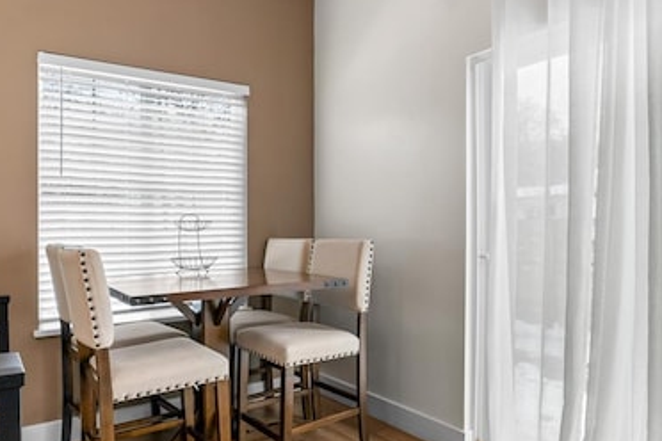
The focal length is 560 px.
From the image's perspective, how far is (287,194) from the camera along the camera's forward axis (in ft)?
11.9

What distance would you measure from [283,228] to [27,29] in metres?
1.74

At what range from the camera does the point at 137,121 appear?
3134mm

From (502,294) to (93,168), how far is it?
217cm

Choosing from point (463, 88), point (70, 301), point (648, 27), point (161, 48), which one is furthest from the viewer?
point (161, 48)

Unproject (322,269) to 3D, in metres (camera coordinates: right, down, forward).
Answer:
(-0.04, 0.27, 3.03)

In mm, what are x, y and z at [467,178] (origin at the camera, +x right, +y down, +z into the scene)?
(640, -195, 2605)

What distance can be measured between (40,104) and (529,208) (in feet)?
7.87

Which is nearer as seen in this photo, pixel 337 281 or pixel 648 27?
pixel 648 27

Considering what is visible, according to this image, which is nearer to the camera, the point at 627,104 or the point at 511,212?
the point at 627,104

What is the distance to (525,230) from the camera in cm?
223

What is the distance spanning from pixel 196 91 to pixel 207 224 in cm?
78

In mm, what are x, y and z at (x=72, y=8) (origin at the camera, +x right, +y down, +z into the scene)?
(-1313, -1080, 2910)

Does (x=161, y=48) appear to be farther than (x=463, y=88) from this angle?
Yes

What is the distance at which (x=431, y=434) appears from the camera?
9.06 ft

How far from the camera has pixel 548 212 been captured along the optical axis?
2117 millimetres

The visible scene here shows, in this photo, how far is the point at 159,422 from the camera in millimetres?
2663

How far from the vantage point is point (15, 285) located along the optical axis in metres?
2.77

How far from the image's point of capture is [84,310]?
2027mm

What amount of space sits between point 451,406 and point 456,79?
1.57 meters

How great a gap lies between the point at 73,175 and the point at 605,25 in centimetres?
254

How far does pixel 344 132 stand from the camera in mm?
3444

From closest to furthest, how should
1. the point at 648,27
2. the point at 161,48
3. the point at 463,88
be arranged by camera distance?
1. the point at 648,27
2. the point at 463,88
3. the point at 161,48
